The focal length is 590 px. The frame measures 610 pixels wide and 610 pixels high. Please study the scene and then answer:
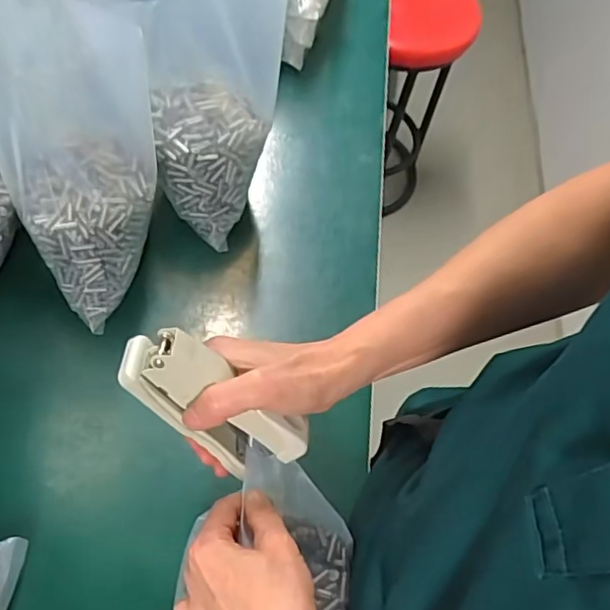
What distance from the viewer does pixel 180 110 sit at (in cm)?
58.7

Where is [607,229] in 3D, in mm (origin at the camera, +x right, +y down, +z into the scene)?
(160, -36, 362)

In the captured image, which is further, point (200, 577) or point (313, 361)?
point (313, 361)

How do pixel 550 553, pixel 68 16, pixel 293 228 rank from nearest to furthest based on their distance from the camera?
pixel 550 553 → pixel 68 16 → pixel 293 228

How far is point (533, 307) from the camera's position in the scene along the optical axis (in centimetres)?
37.8

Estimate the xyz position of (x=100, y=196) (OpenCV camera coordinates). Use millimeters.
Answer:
(-179, -92, 508)

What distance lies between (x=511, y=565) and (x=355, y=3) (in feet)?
2.83

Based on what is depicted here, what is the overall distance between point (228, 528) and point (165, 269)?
349 mm

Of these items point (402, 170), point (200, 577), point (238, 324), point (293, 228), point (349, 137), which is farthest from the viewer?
point (402, 170)

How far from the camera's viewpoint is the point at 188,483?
1.486 ft

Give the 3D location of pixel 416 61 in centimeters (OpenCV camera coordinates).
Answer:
(21.8, -50.1, 141.6)

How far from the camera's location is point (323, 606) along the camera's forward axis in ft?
1.14

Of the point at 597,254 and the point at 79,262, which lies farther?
the point at 79,262

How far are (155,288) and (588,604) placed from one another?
1.622ft

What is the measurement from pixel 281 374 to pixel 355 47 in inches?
25.34

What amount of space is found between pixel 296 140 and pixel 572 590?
0.63 metres

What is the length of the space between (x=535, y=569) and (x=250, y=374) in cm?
17.3

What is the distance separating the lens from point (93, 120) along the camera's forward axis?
1.748 feet

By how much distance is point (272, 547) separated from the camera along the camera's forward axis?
29.4 cm

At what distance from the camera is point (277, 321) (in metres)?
0.58

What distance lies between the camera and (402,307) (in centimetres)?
35.5

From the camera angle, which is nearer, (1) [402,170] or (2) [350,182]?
(2) [350,182]

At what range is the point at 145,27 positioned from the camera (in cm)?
48.2
